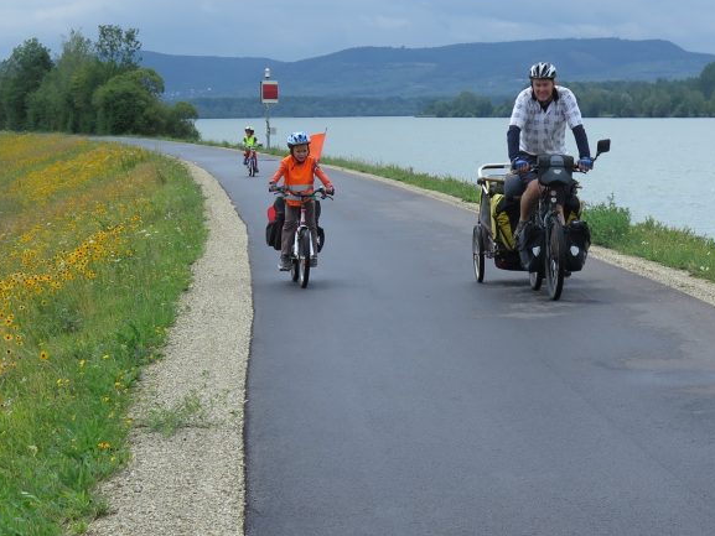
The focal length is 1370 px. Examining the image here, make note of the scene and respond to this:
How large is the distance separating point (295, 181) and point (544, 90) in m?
3.37

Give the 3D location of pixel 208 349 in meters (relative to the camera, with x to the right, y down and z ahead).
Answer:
(-1.18, 0.65, 10.90)

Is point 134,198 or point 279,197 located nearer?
point 279,197

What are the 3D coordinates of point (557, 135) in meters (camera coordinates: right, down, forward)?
(1.98, -1.32, 13.55)

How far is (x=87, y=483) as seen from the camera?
22.4 ft

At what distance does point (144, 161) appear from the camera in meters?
44.0

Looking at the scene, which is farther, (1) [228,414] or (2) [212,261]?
(2) [212,261]

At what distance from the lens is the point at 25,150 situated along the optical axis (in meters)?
70.5

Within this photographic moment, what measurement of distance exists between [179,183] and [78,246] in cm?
1272

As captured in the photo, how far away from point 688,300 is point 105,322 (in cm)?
554

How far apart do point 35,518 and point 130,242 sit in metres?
13.3

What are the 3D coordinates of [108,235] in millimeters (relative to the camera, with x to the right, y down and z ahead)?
(-3716, -481, 20513)

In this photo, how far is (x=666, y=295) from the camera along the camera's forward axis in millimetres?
13595

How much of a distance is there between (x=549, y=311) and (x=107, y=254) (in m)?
7.02

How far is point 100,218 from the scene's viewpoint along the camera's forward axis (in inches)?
1013

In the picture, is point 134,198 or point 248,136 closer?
point 134,198

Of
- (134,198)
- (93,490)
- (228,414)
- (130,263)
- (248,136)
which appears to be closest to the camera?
(93,490)

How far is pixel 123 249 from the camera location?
18.1 meters

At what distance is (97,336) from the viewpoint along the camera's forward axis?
11.5 meters

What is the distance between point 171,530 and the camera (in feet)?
20.0

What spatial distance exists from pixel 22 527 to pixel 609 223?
567 inches

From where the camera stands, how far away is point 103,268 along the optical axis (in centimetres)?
1619

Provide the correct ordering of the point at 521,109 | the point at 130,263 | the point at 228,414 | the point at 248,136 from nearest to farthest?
the point at 228,414
the point at 521,109
the point at 130,263
the point at 248,136
